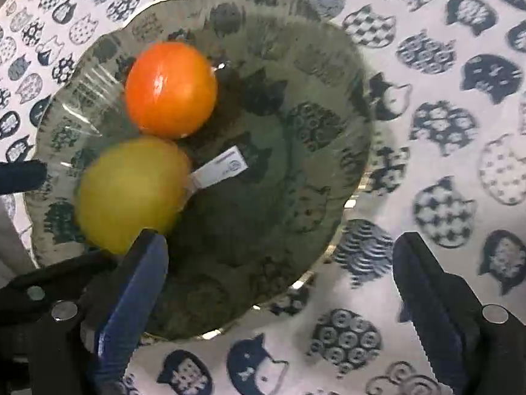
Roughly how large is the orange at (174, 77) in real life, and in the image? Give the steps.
Real size ≈ 6.4 cm
Edge pixels: (158, 136), (184, 43)
Apparent size = sqrt((184 - 158)^2 + (136 - 43)^2) = 97 px
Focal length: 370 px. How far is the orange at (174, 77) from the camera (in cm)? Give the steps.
Distance = focal length * real size / apparent size = 370 * 6.4 / 97 = 24.4 cm
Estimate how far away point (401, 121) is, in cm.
22.5
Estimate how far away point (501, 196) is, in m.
0.189
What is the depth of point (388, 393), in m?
0.168
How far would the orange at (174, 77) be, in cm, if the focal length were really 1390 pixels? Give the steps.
Distance = focal length * real size / apparent size = 1390 * 6.4 / 97 = 91.7 cm
